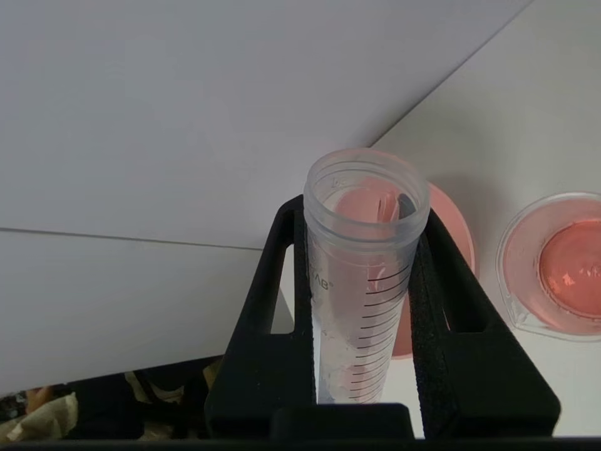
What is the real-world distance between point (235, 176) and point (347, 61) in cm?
14.7

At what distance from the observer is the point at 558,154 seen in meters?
0.312

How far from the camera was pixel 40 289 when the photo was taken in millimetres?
412

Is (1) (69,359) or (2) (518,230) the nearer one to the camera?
(2) (518,230)

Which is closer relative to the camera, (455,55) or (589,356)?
(589,356)

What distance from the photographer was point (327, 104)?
1.152 ft

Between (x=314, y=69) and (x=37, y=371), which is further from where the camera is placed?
(x=37, y=371)

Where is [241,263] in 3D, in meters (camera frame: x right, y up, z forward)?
(-0.079, -0.051, 0.554)

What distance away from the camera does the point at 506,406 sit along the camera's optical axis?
0.204 feet

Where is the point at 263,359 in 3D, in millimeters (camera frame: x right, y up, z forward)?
(-7, -24, 74)

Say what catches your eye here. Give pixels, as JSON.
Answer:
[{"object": "clear beaker", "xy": [581, 266]}]

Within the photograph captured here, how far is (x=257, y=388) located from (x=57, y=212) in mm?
329

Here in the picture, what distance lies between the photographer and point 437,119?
0.385 metres

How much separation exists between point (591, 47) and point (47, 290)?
0.538m

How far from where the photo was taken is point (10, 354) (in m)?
0.494

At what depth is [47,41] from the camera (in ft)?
0.740

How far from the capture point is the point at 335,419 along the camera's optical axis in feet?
0.196
